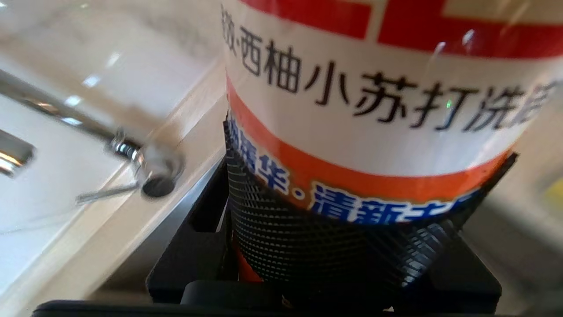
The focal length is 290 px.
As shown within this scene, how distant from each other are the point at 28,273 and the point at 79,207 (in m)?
0.152

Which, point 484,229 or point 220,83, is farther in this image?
point 220,83

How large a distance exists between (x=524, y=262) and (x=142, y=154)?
0.469m

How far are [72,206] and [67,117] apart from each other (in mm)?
197

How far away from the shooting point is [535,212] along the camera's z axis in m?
0.235

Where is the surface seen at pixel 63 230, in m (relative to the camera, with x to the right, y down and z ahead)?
(-0.379, 0.119, 0.483)

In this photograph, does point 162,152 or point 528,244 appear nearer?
point 528,244

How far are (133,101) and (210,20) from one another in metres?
0.168

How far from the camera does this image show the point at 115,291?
48.1 centimetres

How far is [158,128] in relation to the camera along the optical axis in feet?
1.566

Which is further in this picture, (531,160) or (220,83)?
(220,83)

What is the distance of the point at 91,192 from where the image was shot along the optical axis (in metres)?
0.475

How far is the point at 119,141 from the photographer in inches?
15.40

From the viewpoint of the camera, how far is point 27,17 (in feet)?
1.044

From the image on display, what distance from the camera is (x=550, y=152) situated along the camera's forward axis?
0.808 feet

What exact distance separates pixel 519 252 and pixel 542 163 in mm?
89

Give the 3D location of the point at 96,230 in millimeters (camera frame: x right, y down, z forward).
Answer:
(-340, 124, 511)

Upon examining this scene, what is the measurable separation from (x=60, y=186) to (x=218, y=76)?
304mm

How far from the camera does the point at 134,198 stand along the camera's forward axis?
0.511 m

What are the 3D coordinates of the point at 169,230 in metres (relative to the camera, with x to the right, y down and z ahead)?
(-0.191, 0.115, 0.475)

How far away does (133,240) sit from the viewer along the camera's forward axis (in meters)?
0.465
